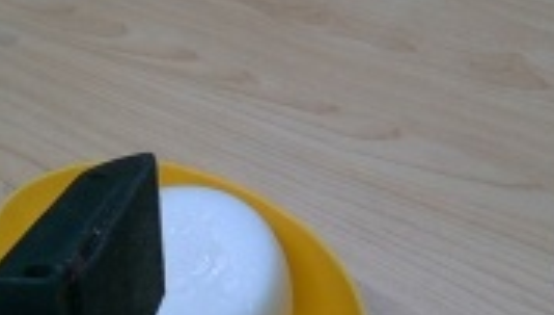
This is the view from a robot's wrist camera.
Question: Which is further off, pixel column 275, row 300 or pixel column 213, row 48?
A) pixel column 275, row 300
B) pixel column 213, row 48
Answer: B) pixel column 213, row 48

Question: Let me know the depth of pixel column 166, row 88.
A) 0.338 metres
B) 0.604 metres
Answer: A) 0.338 metres

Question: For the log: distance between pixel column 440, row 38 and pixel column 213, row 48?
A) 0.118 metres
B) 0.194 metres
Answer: A) 0.118 metres

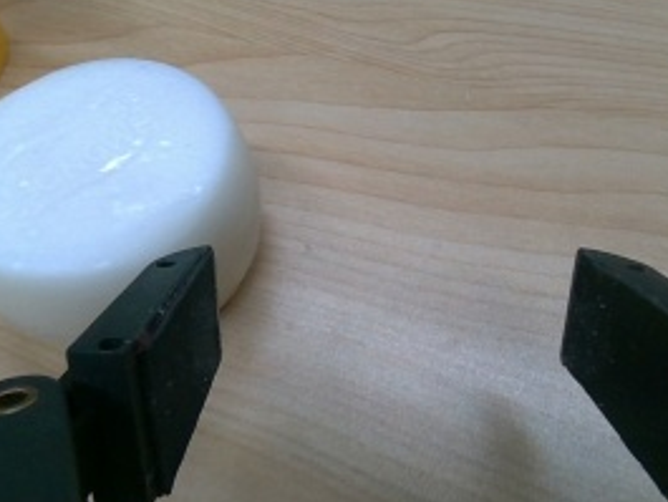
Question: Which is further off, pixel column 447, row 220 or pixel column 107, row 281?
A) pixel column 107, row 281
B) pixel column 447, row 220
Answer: B) pixel column 447, row 220

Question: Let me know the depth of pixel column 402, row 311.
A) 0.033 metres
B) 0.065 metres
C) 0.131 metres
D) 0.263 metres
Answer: C) 0.131 metres

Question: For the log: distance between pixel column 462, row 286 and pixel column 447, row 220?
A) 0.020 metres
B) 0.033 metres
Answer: A) 0.020 metres

